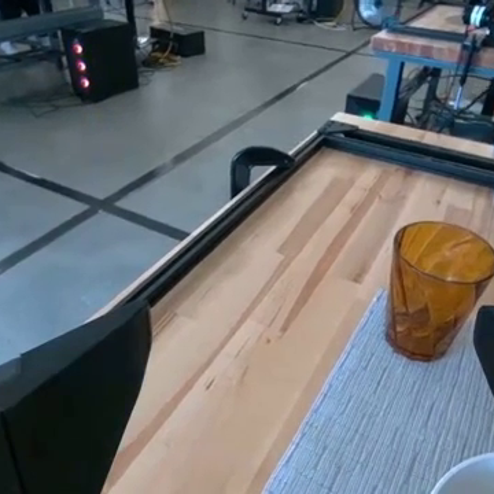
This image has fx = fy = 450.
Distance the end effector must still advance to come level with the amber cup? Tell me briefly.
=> Looks like 0.316 m.
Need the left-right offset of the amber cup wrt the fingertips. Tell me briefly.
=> 0.151 m right or so.
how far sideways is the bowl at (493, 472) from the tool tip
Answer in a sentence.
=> It's 0.131 m right.
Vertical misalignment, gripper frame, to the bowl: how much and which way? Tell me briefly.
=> 0.185 m down in the tool frame.
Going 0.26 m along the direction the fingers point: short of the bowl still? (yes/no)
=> No
